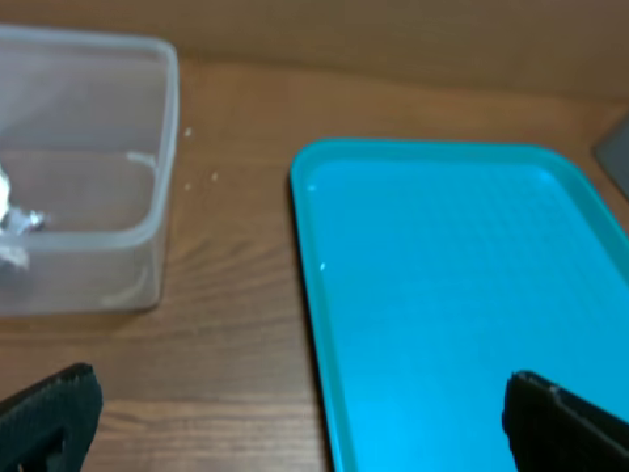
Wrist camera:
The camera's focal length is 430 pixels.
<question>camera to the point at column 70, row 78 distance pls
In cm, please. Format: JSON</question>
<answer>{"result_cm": 31.4}</answer>
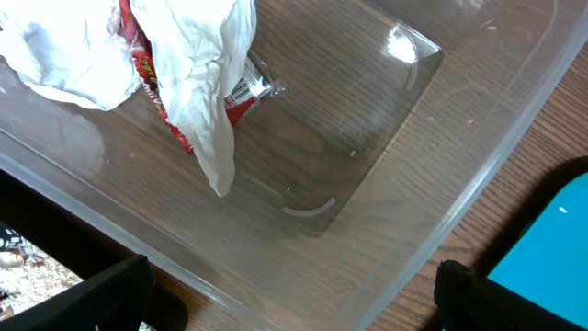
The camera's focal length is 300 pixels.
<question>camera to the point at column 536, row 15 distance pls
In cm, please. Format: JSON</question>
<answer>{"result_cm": 19.3}</answer>
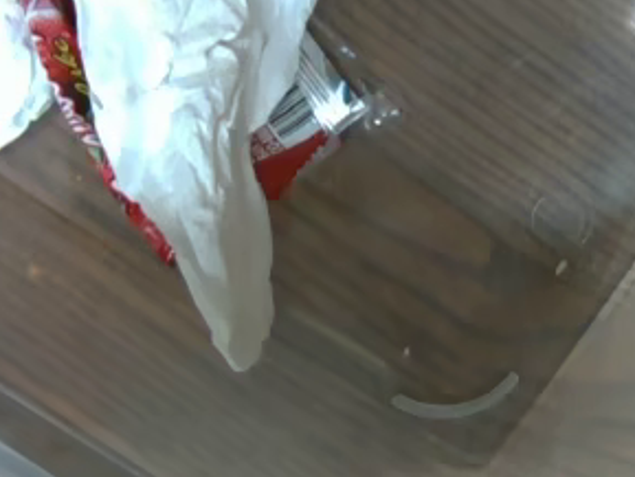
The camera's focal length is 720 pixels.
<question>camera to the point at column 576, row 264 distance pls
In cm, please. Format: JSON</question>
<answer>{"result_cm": 20.3}</answer>
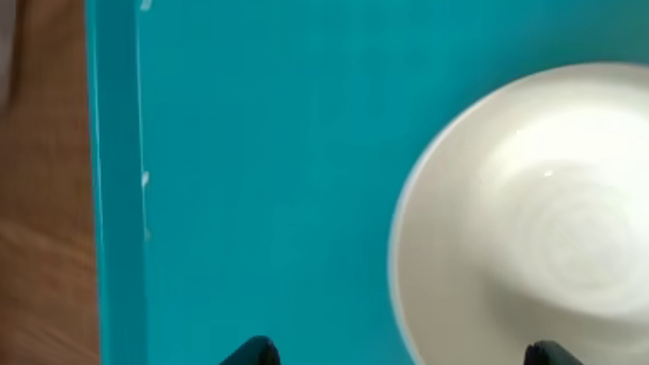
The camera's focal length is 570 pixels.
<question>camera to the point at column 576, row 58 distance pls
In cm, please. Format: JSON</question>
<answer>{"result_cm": 19.2}</answer>
